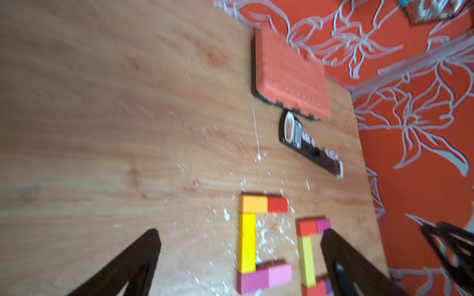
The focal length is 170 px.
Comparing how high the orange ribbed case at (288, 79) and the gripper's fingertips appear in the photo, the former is higher.
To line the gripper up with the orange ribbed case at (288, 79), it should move 127 millimeters to the right and 32 millimeters up.
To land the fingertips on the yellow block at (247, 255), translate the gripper 15 millimeters to the right, 216 millimeters down and 119 millimeters forward.
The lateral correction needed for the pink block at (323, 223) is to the right.
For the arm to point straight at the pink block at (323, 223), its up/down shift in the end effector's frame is 275 millimeters down.
